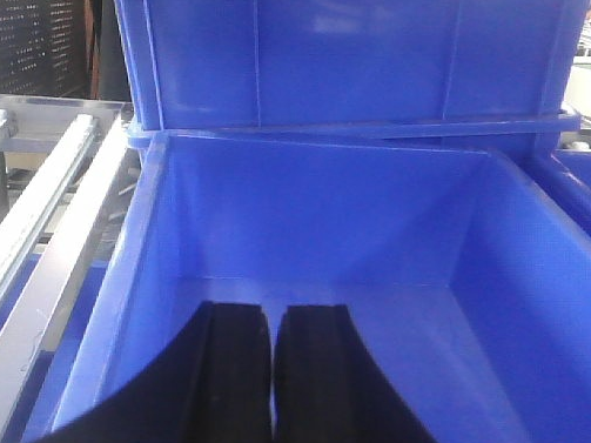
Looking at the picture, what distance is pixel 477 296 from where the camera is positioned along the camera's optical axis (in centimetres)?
57.7

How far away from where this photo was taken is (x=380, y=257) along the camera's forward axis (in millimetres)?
611

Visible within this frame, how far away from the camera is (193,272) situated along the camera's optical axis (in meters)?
0.601

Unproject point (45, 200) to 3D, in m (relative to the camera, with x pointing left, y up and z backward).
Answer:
(0.321, 0.027, -0.728)

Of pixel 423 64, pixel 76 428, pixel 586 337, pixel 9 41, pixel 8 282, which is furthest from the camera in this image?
pixel 9 41

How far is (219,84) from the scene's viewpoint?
1.771 ft

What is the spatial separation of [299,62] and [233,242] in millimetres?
189

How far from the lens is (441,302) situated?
616 millimetres

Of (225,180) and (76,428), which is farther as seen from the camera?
(225,180)

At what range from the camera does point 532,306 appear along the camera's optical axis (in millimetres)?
476

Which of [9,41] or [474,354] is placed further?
[9,41]

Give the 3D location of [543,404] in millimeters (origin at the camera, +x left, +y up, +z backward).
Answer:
(-186, -138, -459)

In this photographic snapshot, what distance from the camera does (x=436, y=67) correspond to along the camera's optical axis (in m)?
0.555

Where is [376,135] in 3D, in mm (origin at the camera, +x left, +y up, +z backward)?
(-79, 84, -571)

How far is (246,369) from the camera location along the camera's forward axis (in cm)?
9.5

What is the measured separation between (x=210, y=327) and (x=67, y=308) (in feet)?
1.424

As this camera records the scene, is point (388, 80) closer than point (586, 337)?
No

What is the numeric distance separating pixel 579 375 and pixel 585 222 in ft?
0.433

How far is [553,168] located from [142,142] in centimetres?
38.9

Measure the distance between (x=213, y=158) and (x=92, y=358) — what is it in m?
0.294

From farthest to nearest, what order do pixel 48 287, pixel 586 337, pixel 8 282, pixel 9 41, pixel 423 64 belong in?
pixel 9 41
pixel 8 282
pixel 423 64
pixel 48 287
pixel 586 337

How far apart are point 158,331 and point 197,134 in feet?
0.627

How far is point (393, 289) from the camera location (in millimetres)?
625
